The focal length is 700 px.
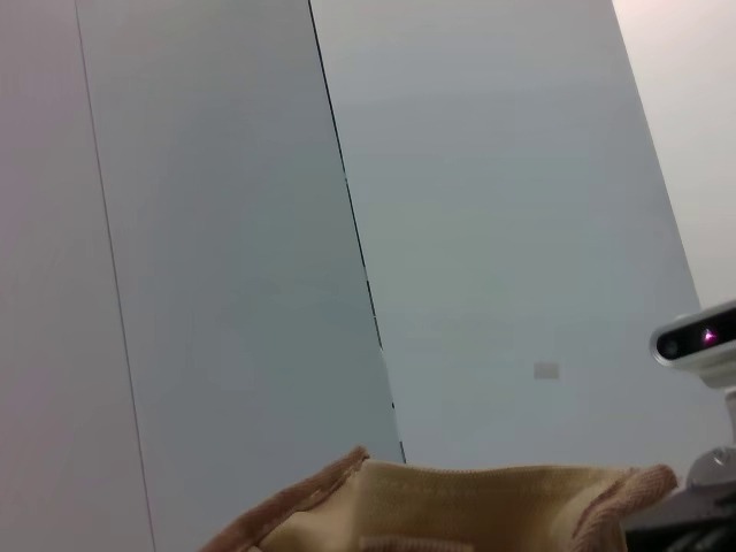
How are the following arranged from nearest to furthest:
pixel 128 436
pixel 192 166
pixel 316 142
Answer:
pixel 128 436 → pixel 192 166 → pixel 316 142

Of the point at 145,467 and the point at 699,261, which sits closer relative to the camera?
the point at 145,467

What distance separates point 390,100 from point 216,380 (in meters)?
0.476

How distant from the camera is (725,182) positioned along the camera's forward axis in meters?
0.893

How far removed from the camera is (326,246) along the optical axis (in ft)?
2.725

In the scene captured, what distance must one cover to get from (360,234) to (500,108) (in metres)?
0.250

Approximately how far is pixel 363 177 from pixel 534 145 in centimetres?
22.9

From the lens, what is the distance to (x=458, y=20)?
939mm

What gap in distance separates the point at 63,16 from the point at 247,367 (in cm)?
33.9

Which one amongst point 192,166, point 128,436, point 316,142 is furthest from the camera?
point 316,142

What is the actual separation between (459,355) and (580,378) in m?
0.157

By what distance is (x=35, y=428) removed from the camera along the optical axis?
18.44 inches

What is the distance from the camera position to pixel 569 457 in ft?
2.947

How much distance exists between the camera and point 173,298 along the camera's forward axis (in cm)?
60.5

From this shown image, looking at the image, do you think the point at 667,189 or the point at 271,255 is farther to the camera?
the point at 667,189

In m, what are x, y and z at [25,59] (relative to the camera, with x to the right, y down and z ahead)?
(-0.251, -0.165, 0.530)

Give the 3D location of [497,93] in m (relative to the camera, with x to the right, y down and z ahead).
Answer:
(0.182, -0.247, 0.933)

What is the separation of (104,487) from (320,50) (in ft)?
2.108

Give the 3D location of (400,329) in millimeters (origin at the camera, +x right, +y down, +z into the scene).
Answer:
(52, 65, 905)

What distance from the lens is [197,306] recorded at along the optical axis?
0.628 m

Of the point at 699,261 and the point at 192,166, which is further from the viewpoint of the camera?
the point at 699,261

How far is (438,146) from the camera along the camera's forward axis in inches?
36.49

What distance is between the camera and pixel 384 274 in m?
0.910
